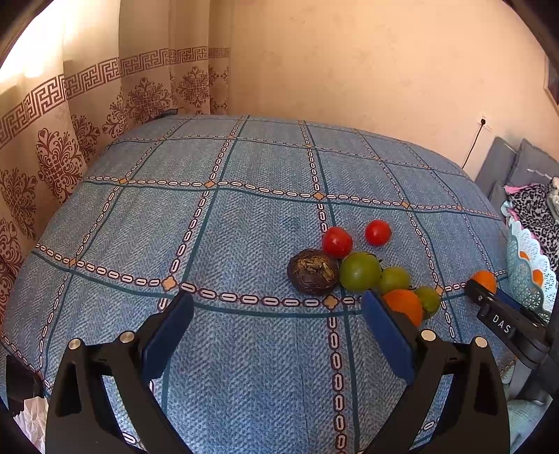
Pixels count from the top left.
Which way would a fan aimed from the dark brown fruit at x=311, y=270 at the orange at x=404, y=301 push the air, right or left as seen by the camera? Format: JSON Answer: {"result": "right"}
Were the orange at x=404, y=301 exchanged with an item placed at the very middle of the picture, in which direction, left or right, would the orange at x=404, y=301 be carried? Format: JSON Answer: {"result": "left"}
